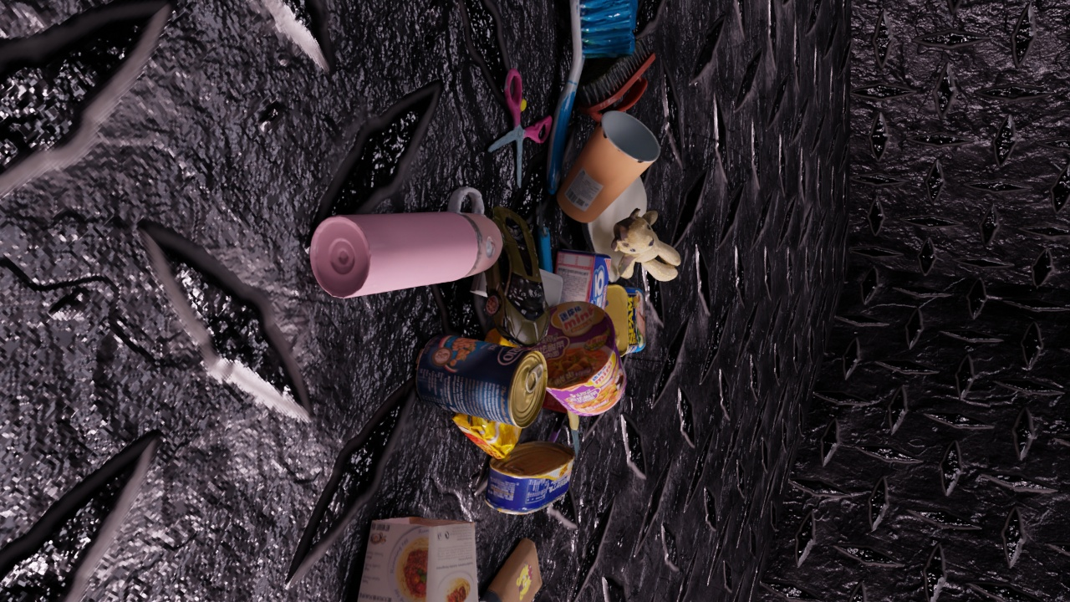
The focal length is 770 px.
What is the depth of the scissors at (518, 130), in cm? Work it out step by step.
Opposite edges: (511, 68), (520, 187)
Real size across the view ≈ 13.1 cm
Size in pixels = √((520 - 511)² + (187 - 68)²) = 119 px
Depth = focal length · real size / size in pixels = 770 · 13.1 / 119 = 84.8 cm
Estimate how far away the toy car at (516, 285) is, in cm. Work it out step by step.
Opposite edges: (513, 211), (517, 344)
Real size across the view ≈ 13.6 cm
Size in pixels = √((517 - 513)² + (344 - 211)²) = 133 px
Depth = focal length · real size / size in pixels = 770 · 13.6 / 133 = 78.7 cm
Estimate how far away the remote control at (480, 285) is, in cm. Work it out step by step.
Opposite edges: (473, 278), (562, 289)
Real size across the view ≈ 9.9 cm
Size in pixels = √((562 - 473)² + (289 - 278)²) = 90 px
Depth = focal length · real size / size in pixels = 770 · 9.9 / 90 = 84.7 cm
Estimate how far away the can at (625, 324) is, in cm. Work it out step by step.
Opposite edges: (618, 284), (621, 355)
Real size across the view ≈ 10.2 cm
Size in pixels = √((621 - 618)² + (355 - 284)²) = 71 px
Depth = focal length · real size / size in pixels = 770 · 10.2 / 71 = 110.6 cm
